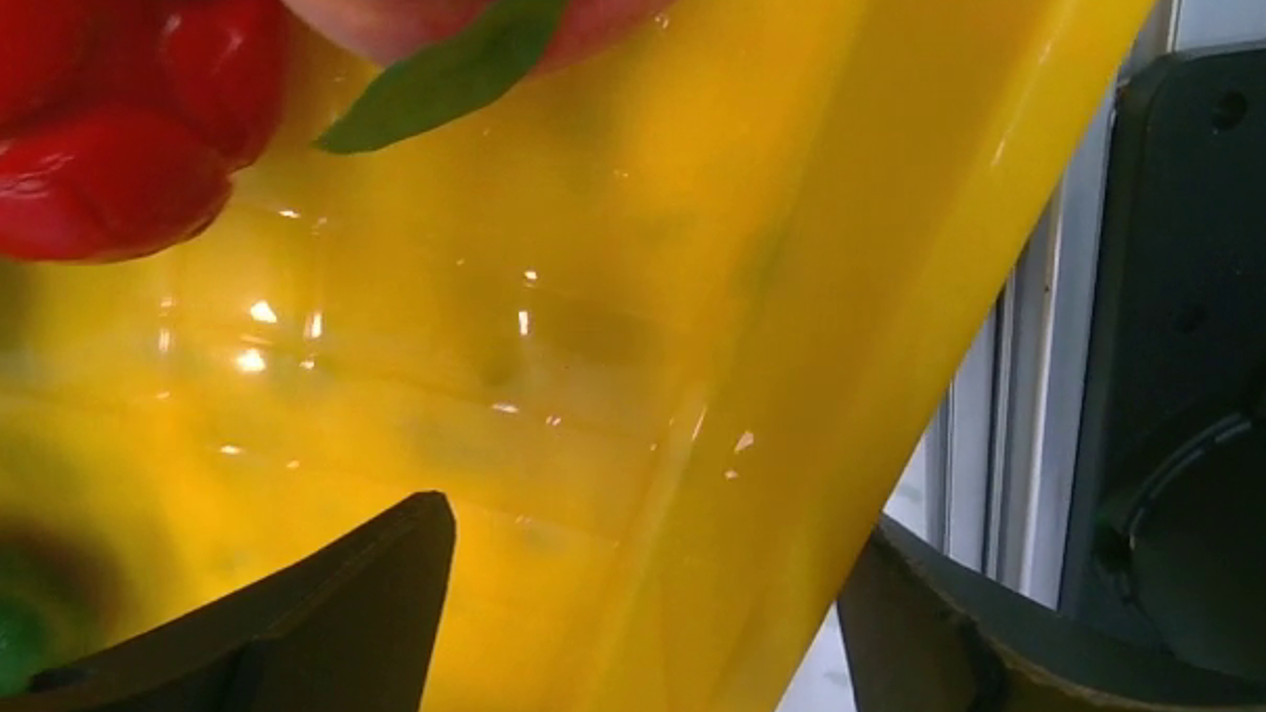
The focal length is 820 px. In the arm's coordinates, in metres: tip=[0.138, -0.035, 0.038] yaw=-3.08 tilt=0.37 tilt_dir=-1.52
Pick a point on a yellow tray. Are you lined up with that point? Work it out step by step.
Yellow tray: pixel (984, 139)
Spot straight below the gripper: (642, 420)
Gap right in the image ≈ 0.044 m
Gap up in the image ≈ 0.069 m
Image right, in the arm's axes = (cos(yaw), sin(yaw)) = (cos(-3.08), sin(-3.08)) = (-0.998, -0.062)
Image up, in the arm's axes = (-sin(yaw), cos(yaw)) = (0.062, -0.998)
Move = gap right × image right + gap up × image up = 0.044 × (-0.998, -0.062) + 0.069 × (0.062, -0.998) = (-0.040, -0.072) m
Goal = tip + move = (0.138, -0.035) + (-0.040, -0.072) = (0.098, -0.107) m
Length of the move = √((-0.040)² + (-0.072)²) = 0.082 m
Lined up (within 0.02 m)? 0.082 ≥ 0.02, so no
